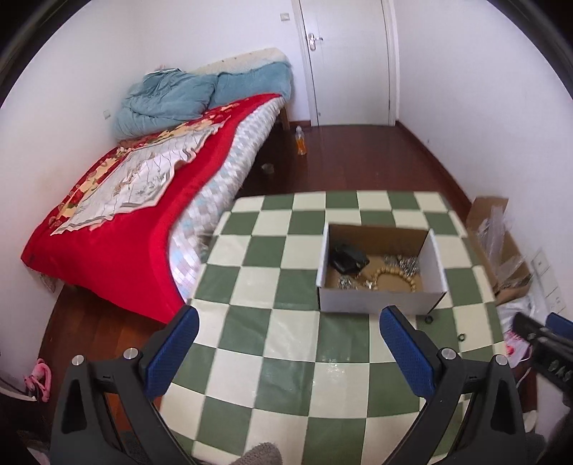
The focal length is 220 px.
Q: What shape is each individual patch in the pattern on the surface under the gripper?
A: Square
Q: I need to know which of the open white cardboard box located at (381, 300) and the bottle located at (301, 141) is farther from the camera.
A: bottle
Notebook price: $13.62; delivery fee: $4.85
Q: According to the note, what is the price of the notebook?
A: It is $13.62.
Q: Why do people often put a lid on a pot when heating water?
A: A lid traps heat so the water boils faster.
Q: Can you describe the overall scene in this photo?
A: A robot gripper with dark, blue-edged fingers is held over a checkered surface in a bedroom. An open box holding small items sits on the surface. Behind it are a bed with red and patterned bedding, a dark floor and a white door.
Q: How far does the camera sit from the red blanket located at (143, 238)? [m]
A: 0.441
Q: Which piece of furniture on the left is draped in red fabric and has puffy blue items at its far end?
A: Bed
